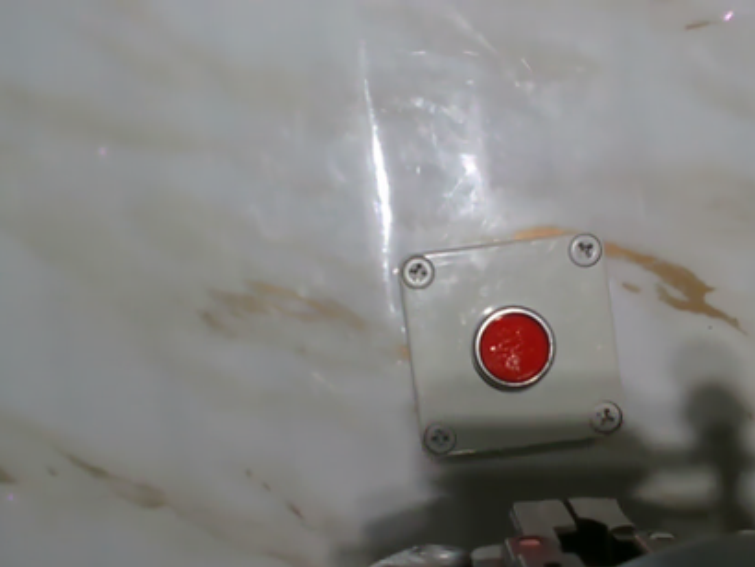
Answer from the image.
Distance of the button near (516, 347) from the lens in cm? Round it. 29 cm.
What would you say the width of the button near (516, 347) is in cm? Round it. 3 cm.
